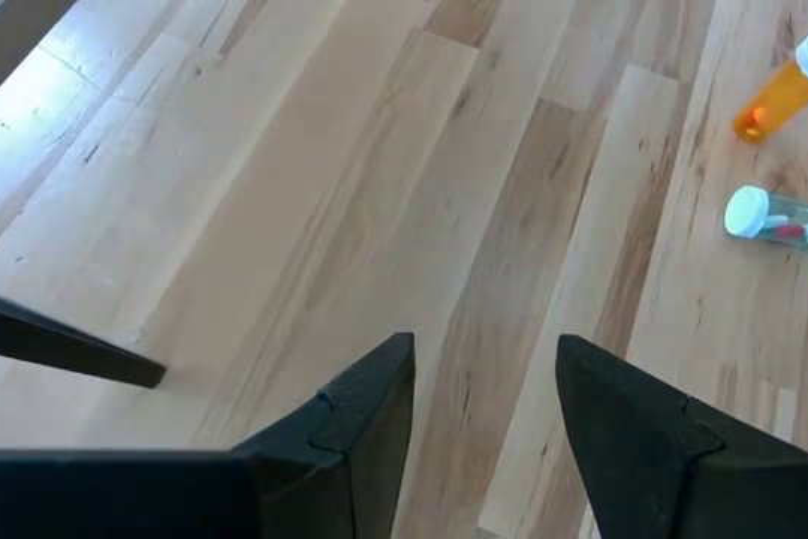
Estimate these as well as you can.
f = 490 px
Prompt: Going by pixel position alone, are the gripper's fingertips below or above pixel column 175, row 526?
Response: above

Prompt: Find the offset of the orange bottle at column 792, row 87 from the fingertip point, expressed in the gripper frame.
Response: right: 0.166 meters, up: 0.061 meters and forward: 0.171 meters

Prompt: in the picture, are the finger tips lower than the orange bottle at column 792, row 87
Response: yes

